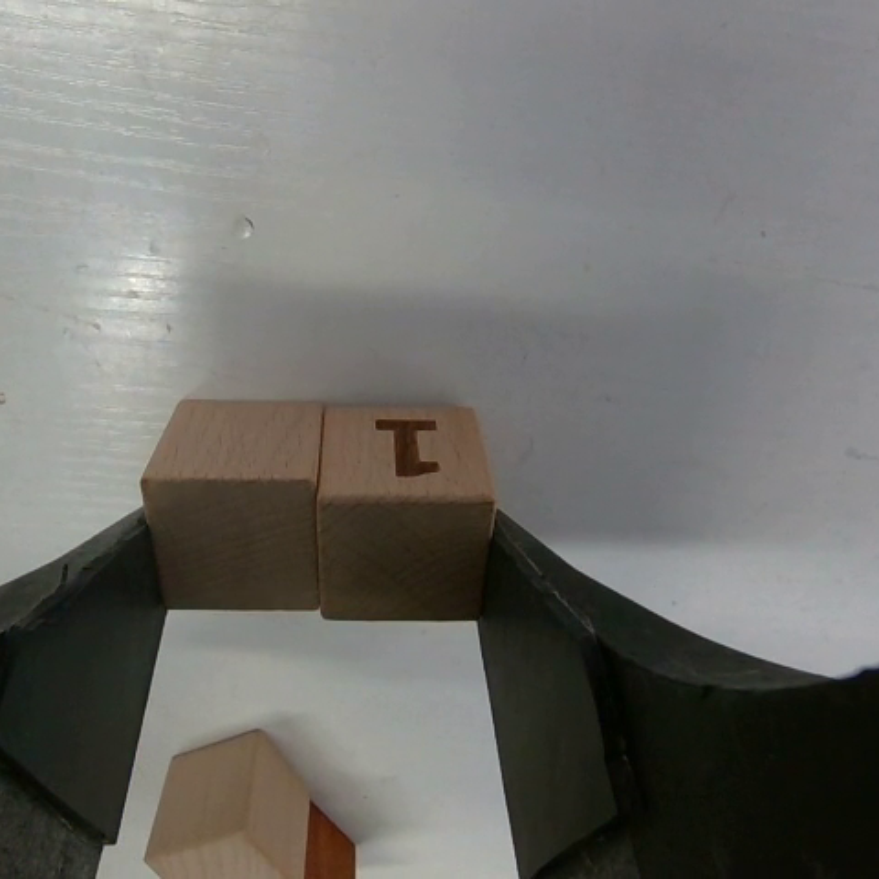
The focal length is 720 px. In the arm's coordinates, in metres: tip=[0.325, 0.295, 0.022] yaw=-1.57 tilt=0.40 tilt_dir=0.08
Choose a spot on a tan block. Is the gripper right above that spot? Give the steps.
Tan block: pixel (233, 804)
Where the gripper would land: (322, 525)
Offset right in the image ≈ -0.024 m
Offset up in the image ≈ -0.079 m
Image right, in the arm's axes = (cos(yaw), sin(yaw)) = (cos(-1.57), sin(-1.57)) = (0.001, -1.000)
Image up, in the arm's axes = (-sin(yaw), cos(yaw)) = (1.000, 0.001)
Move = offset right × image right + offset up × image up = -0.024 × (0.001, -1.000) + (-0.079) × (1.000, 0.001) = (-0.079, 0.024) m
New position = tip + move = (0.325, 0.295) + (-0.079, 0.024) = (0.246, 0.319) m
Length of the move = √((-0.079)² + 0.024²) = 0.083 m
Lined up (within 0.02 m)? 0.083 ≥ 0.02, so no
